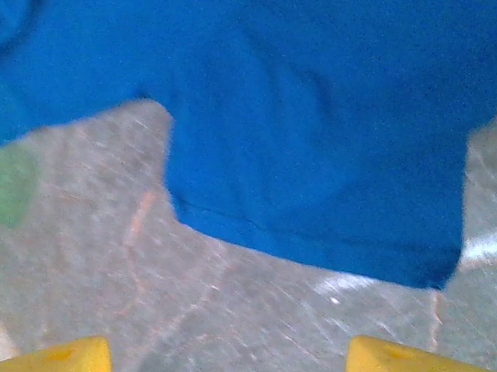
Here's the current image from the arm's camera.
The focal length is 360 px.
Question: For the tool to point directly at the blue cloth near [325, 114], does it move up or down in the camera picture?
Answer: Up.

Question: Is the blue cloth positioned to the left or right of the gripper in this frame?
Answer: Right.

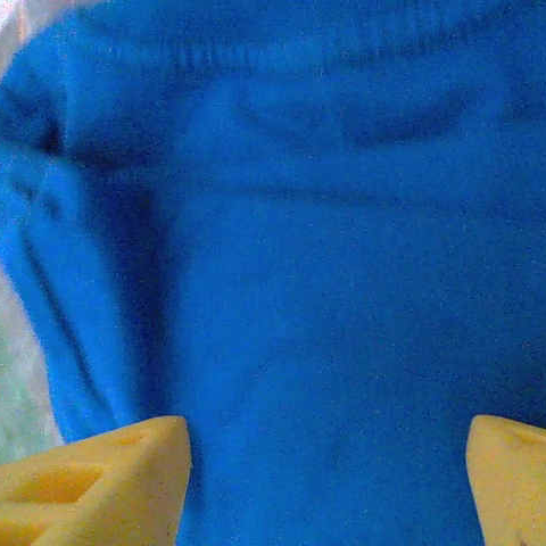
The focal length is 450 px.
Question: For the tool to point directly at the blue cloth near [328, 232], does it move up or down in the camera picture?
Answer: Up.

